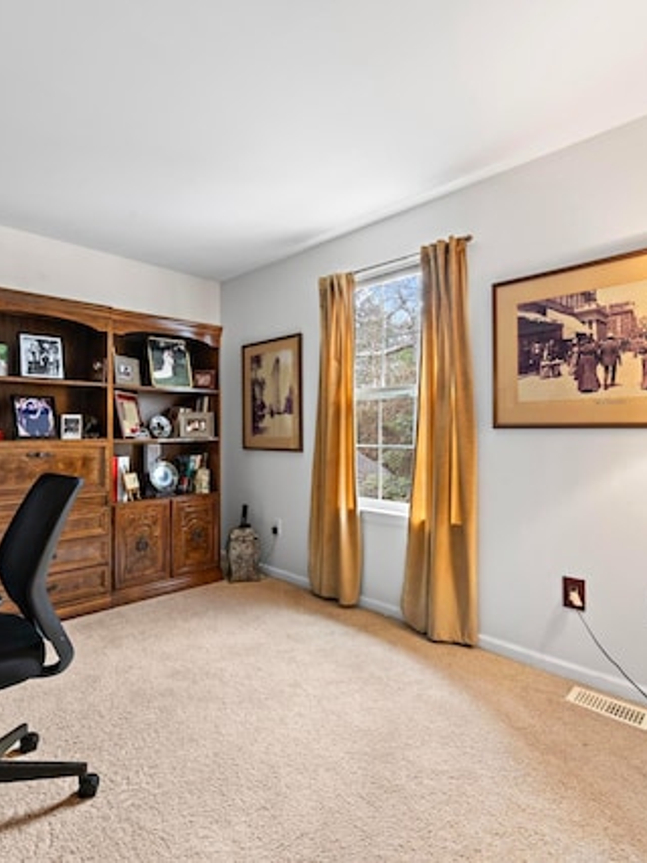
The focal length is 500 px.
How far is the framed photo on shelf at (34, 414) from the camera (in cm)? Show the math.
Edges: (13, 417), (56, 417)
Physical size ≈ 26.5 cm
Size in pixels = 56 - 13 = 43 px
Distance from the camera = focal length × physical size / size in pixels = 500 × 26.5 / 43 = 308.1 cm
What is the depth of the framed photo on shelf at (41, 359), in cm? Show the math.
Edges: (18, 356), (63, 356)
Physical size ≈ 28.5 cm
Size in pixels = 63 - 18 = 45 px
Distance from the camera = focal length × physical size / size in pixels = 500 × 28.5 / 45 = 316.7 cm
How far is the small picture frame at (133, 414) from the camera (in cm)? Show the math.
Edges: (124, 392), (136, 438)
Physical size ≈ 33.1 cm
Size in pixels = √((136 - 124)² + (438 - 392)²) = 48 px
Distance from the camera = focal length × physical size / size in pixels = 500 × 33.1 / 48 = 344.8 cm
